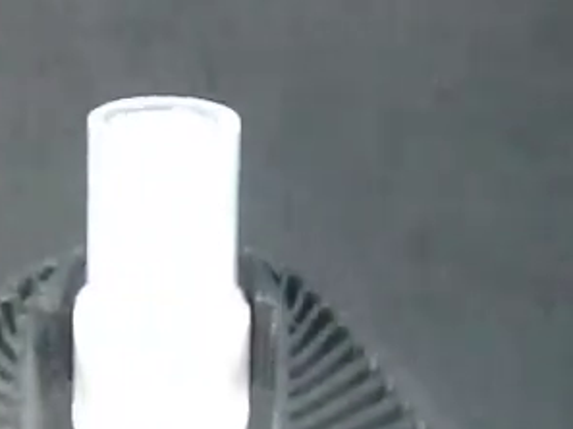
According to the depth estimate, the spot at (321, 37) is 29 cm from the camera.
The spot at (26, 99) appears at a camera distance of 29 cm.
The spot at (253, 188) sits 29 cm from the camera.
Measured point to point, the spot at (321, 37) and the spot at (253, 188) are 6 cm apart.
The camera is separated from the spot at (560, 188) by 29 cm.
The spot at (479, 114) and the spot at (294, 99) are 6 cm apart.
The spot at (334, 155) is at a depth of 29 cm.
